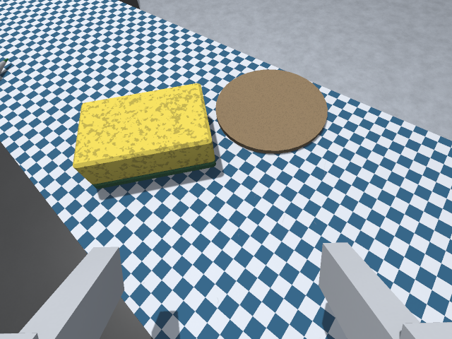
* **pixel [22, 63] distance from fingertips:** 30.3 centimetres.
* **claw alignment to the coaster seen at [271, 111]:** Right 4.1 centimetres, up 5.6 centimetres.
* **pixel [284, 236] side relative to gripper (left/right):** Right.
